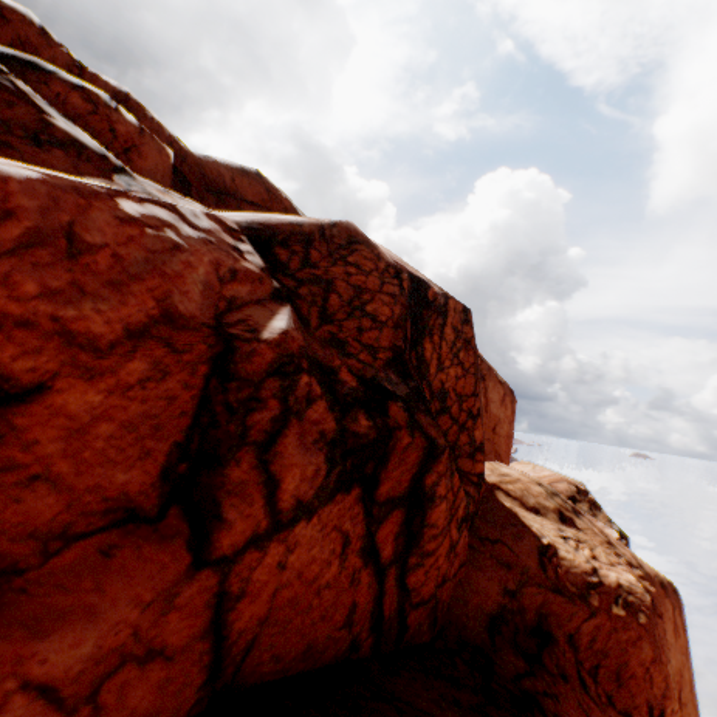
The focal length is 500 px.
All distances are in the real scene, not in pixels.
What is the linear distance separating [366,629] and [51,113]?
553 inches

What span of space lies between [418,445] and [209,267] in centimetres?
448

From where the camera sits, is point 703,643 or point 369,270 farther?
point 703,643

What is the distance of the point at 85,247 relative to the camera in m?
5.46

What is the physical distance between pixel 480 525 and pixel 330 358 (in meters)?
7.37

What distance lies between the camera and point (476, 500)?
12344 mm

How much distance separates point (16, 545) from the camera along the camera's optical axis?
5.20 meters

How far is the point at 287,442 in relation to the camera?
23.1 ft

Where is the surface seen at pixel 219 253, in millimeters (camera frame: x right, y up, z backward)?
(-2072, 1591, -7411)

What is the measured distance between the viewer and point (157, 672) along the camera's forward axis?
18.2ft

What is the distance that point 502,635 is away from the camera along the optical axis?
11.2 metres

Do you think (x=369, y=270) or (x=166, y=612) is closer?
(x=166, y=612)

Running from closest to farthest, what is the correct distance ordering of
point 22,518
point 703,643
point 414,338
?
point 22,518
point 414,338
point 703,643

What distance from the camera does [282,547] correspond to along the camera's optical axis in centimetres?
673

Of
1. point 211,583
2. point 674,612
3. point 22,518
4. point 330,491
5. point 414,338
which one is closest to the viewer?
point 22,518

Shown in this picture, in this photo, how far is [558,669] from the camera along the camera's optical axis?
11460 millimetres

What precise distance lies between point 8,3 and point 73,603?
22.1 metres

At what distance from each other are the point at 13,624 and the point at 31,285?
10.7ft

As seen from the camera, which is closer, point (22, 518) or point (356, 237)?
point (22, 518)

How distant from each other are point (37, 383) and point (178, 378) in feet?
4.78

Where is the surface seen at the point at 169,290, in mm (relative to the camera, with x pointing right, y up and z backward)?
(-2437, 898, -6466)

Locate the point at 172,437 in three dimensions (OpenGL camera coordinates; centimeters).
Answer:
(-226, -95, -619)

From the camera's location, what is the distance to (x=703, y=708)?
37646mm
